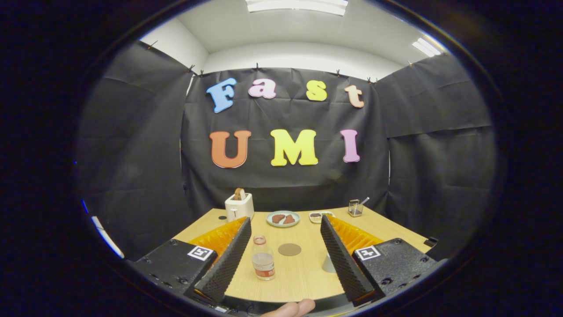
Q: Is the distance from the camera to the spot at pixel (x=296, y=171) greater than the distance to the round brown coaster at (x=289, y=249)?
A: Yes
Q: Measure how far the small dish at (x=317, y=216) and the plate at (x=283, y=218) are from each other.
A: 22 cm
Q: Which is closer to where the photo was taken from, the spot at pixel (x=183, y=151) or the white toaster at (x=239, y=206)?
A: The white toaster at (x=239, y=206)
